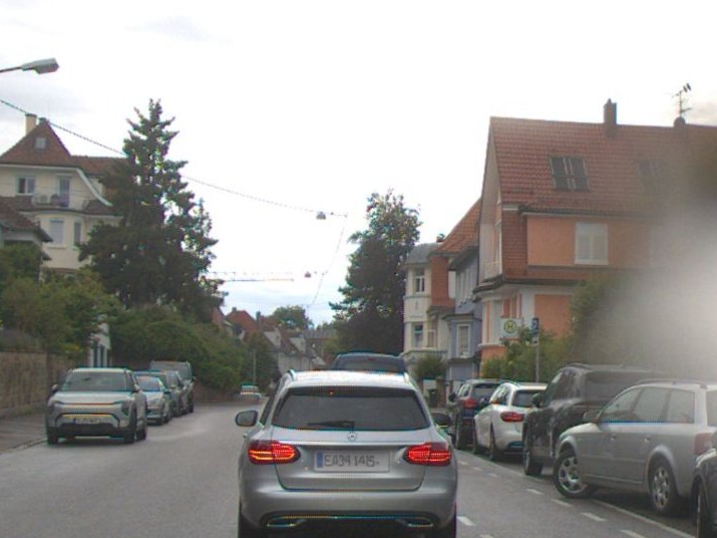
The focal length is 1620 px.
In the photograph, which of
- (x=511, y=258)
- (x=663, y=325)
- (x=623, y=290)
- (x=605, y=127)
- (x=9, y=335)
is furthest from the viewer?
(x=605, y=127)

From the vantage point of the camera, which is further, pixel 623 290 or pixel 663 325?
pixel 623 290

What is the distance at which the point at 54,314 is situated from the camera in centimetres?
5993

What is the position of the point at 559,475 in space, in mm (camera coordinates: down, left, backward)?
(2712, -2754, -22182)

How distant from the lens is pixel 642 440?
18604 millimetres

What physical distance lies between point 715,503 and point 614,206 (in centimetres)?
5711

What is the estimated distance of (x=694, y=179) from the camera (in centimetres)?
7224

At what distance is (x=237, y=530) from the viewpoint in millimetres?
14622

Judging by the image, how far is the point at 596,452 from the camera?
1969 cm

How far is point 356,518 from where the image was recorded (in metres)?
12.3

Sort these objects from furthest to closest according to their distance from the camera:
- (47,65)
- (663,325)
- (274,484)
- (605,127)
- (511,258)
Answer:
1. (605,127)
2. (511,258)
3. (47,65)
4. (663,325)
5. (274,484)

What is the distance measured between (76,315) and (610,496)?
50541 millimetres

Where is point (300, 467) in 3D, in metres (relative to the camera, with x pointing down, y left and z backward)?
(1.42, 0.43, -12.31)

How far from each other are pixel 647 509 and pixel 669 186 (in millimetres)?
56407

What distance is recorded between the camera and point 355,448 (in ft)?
40.5

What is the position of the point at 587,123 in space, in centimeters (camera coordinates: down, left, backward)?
(-645, -1055, -7482)

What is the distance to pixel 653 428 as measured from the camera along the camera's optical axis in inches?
712

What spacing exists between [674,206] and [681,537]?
57434 millimetres

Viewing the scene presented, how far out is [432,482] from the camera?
40.2ft

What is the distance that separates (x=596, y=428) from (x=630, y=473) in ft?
3.04

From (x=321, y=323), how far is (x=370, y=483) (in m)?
1.21

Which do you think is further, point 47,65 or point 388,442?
point 47,65

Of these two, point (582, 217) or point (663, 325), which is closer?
point (663, 325)
